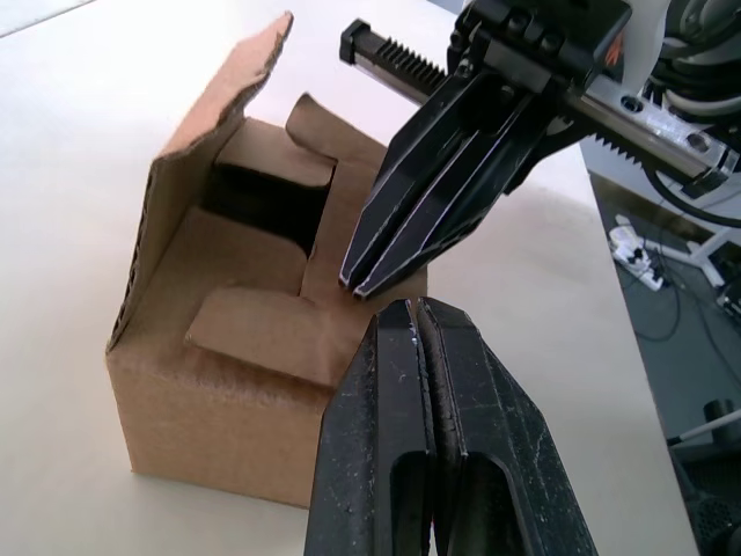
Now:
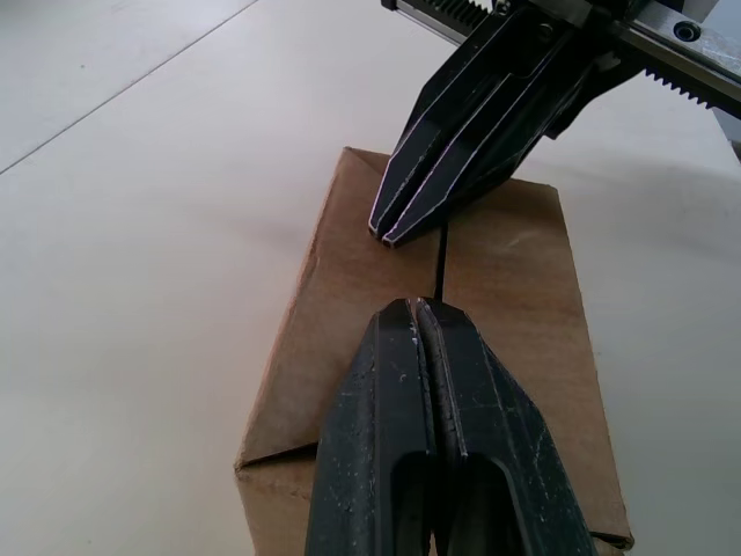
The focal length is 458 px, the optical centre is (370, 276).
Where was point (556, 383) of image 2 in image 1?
hidden
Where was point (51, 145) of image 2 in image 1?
out of view
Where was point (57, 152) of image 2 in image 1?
out of view
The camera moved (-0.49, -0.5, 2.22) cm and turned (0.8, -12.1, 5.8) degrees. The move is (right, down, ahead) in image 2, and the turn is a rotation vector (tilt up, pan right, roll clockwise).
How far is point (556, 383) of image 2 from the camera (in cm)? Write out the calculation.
Same point in image 1: hidden, so can't triangulate
Depth by eye ≈ 10.0 cm
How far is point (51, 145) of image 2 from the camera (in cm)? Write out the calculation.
Same point in image 1: out of view, so can't triangulate
Depth by eye ≈ 24.4 cm
